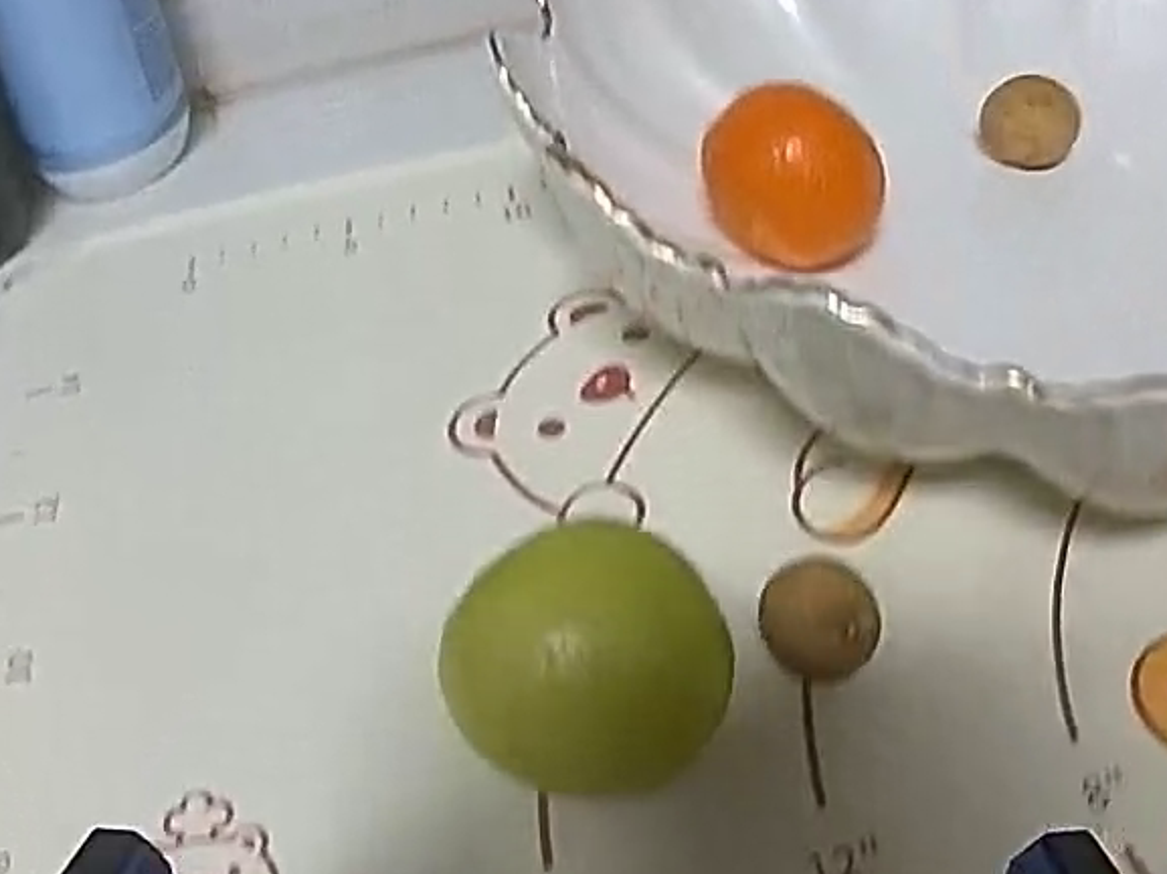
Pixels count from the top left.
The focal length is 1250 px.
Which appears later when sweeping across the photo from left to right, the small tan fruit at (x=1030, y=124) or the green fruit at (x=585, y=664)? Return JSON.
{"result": "the small tan fruit"}
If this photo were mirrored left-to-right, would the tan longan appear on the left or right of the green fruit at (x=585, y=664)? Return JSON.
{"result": "left"}
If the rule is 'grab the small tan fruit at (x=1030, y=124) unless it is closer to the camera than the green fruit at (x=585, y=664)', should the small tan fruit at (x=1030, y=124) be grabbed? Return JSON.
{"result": "yes"}
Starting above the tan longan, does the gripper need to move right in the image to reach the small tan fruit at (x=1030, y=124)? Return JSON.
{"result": "yes"}
